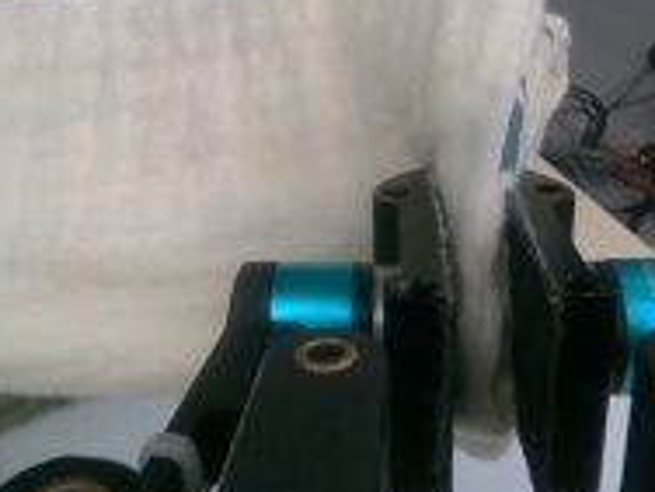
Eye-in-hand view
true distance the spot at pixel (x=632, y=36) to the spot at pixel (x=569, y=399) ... 206.0 centimeters
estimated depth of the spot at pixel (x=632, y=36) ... 189.9 centimeters
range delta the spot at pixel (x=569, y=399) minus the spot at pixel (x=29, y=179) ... -6.7 centimeters
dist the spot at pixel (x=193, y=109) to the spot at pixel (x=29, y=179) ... 3.2 centimeters
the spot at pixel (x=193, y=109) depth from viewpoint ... 14.3 centimeters
